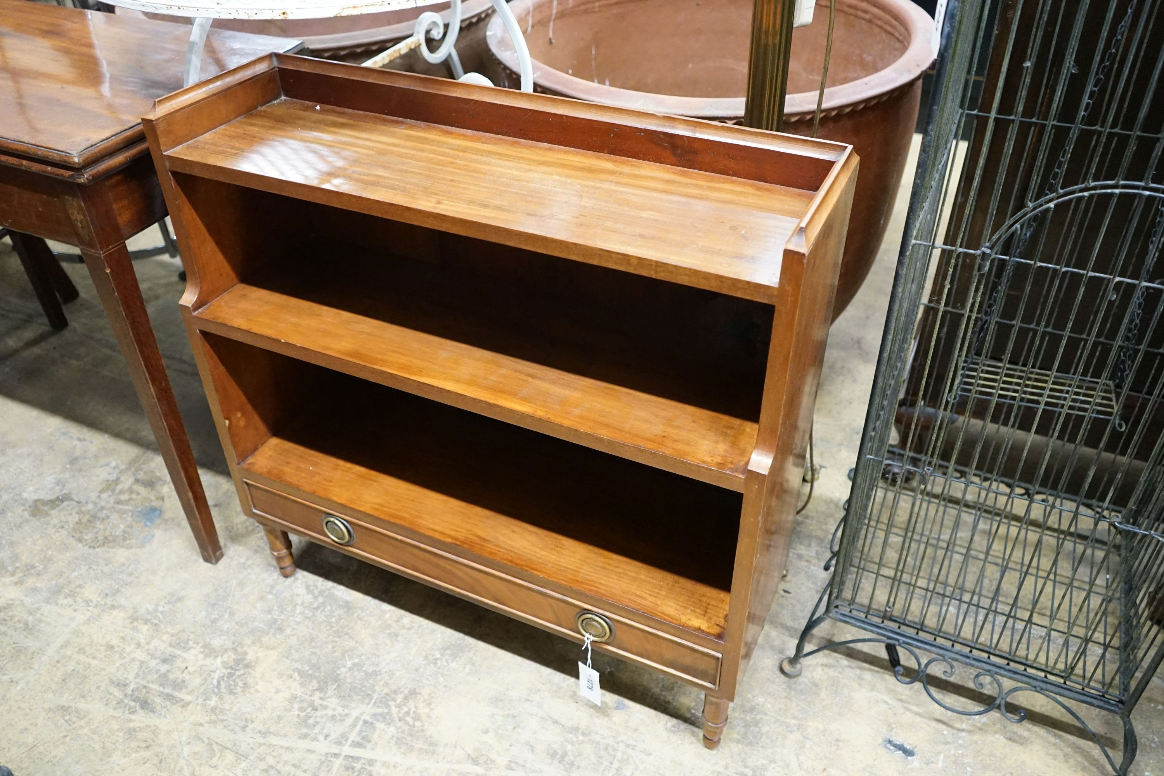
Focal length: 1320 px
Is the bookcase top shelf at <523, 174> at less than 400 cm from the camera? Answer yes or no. Yes
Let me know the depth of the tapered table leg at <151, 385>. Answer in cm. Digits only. 184.3
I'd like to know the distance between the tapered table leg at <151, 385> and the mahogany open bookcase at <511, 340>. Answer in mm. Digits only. 532
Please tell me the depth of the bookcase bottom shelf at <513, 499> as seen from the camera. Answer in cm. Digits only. 182.4
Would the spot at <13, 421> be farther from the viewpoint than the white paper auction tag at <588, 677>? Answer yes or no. Yes
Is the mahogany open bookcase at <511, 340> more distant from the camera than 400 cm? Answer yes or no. No
